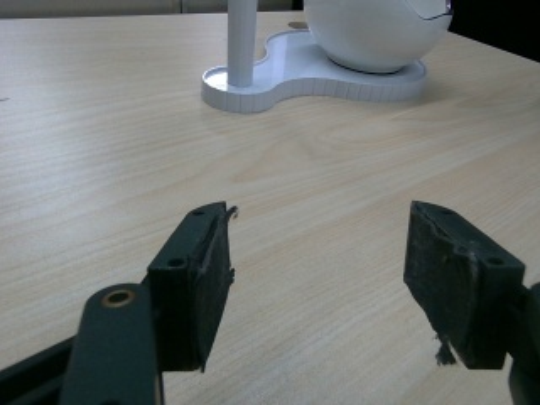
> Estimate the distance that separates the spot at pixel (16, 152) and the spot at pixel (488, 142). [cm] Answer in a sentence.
The spot at pixel (16, 152) and the spot at pixel (488, 142) are 32.4 cm apart.
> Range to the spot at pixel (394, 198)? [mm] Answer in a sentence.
Measured from the camera, the spot at pixel (394, 198) is 212 mm away.
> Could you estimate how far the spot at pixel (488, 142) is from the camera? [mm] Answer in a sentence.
The range from the camera to the spot at pixel (488, 142) is 283 mm.
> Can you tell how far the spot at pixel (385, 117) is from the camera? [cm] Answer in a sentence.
The spot at pixel (385, 117) is at a depth of 29.8 cm.
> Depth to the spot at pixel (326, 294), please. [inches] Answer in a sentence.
The distance from the camera to the spot at pixel (326, 294) is 6.0 in.
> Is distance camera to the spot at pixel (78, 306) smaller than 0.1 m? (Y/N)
N
